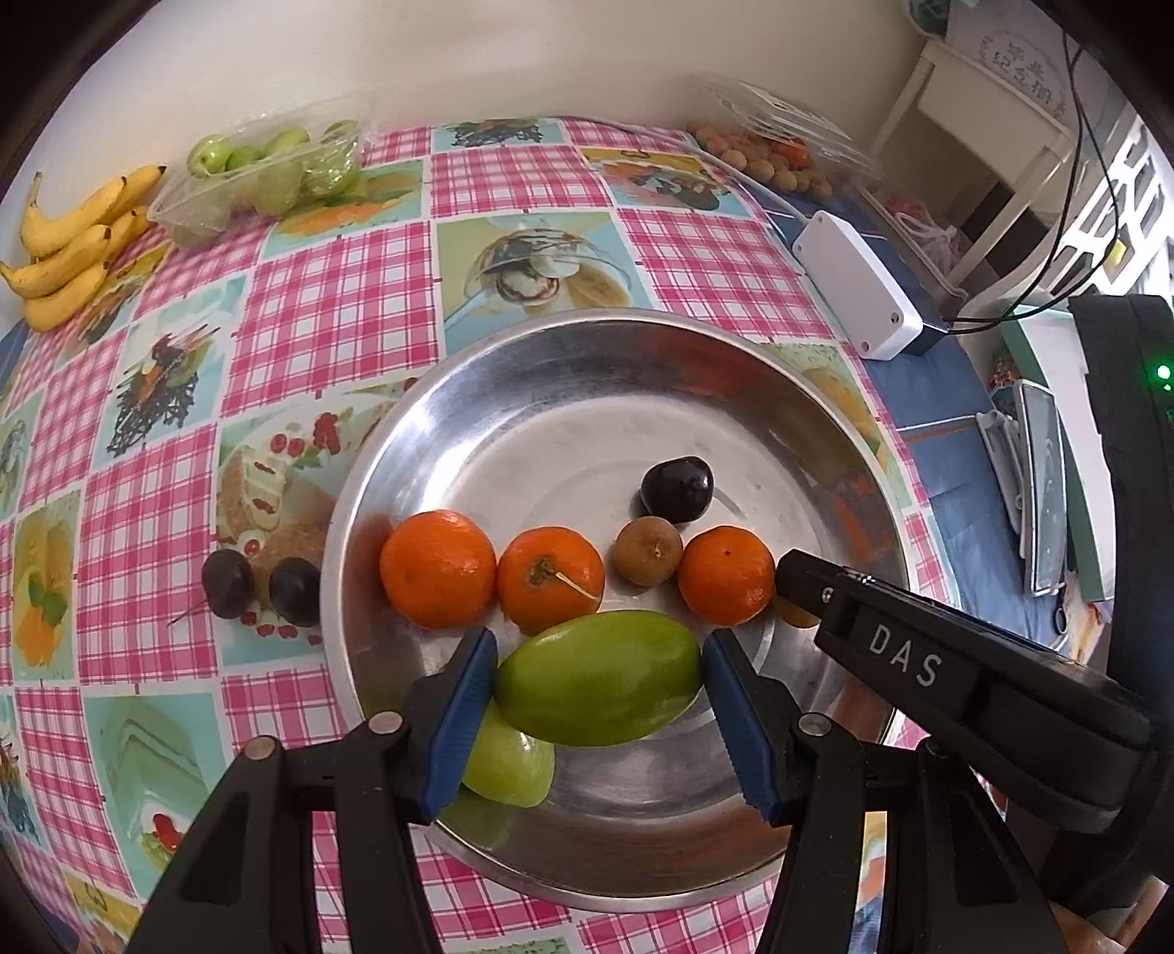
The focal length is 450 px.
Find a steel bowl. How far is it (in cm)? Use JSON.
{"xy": [588, 346], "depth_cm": 18.4}
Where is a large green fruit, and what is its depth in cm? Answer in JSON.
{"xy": [599, 679], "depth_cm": 10.1}
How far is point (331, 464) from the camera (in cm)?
17.1
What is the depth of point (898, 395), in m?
0.252
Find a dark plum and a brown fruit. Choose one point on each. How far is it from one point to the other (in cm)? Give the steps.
Dark plum: pixel (677, 489), depth ≈ 16.9 cm
Brown fruit: pixel (648, 551), depth ≈ 15.9 cm
Offset in the image plane ≈ 2.6 cm
Depth offset = 16.9 - 15.9 = 1.0 cm
Total distance = √(offset in the image plane² + depth offset²) = √(2.6² + 1.0²) = 2.8 cm
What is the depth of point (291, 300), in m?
0.195
